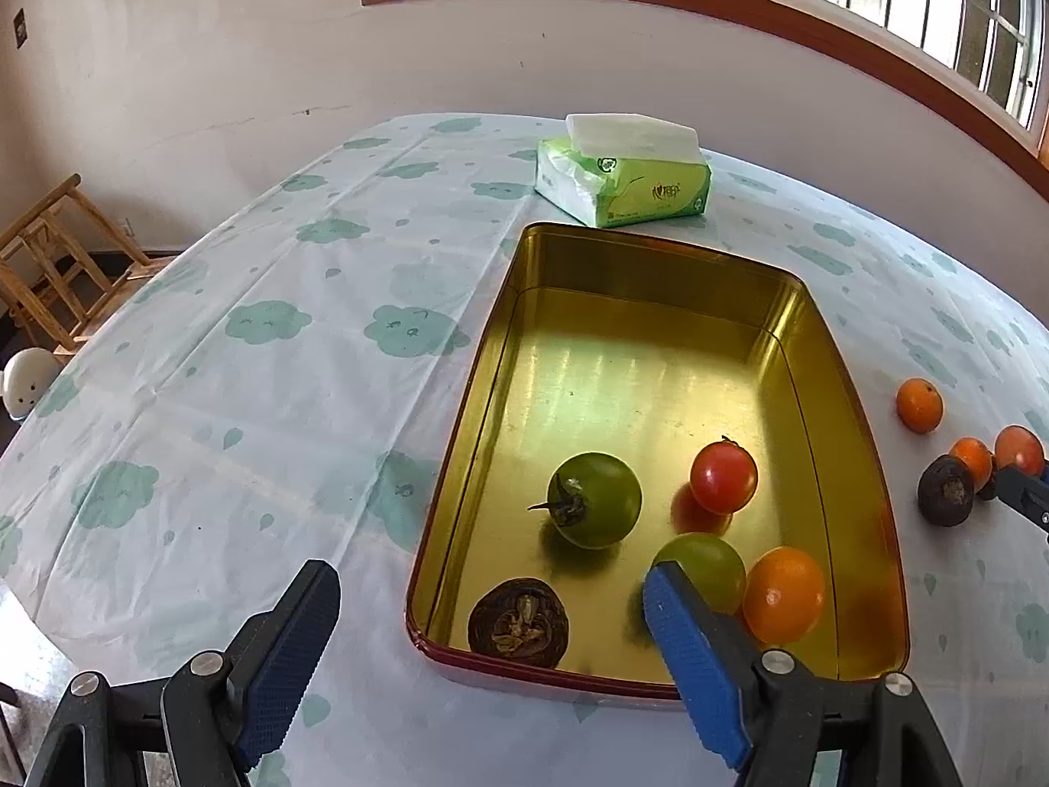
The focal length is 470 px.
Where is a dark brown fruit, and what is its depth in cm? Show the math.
Location: (519, 622)
Opposite edges: (473, 609), (569, 630)
Span in pixels = √((569 − 473)² + (630 − 609)²) = 98 px
Real span ≈ 3.3 cm
Distance from the camera = focal length × real span / span in pixels = 470 × 3.3 / 98 = 15.8 cm
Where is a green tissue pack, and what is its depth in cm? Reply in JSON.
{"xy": [623, 182], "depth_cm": 31.8}
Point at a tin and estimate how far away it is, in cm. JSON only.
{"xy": [648, 259], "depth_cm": 25.5}
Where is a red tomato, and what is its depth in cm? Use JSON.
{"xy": [724, 478], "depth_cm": 17.7}
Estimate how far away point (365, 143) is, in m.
0.515
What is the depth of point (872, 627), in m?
0.127
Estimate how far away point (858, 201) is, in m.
0.596
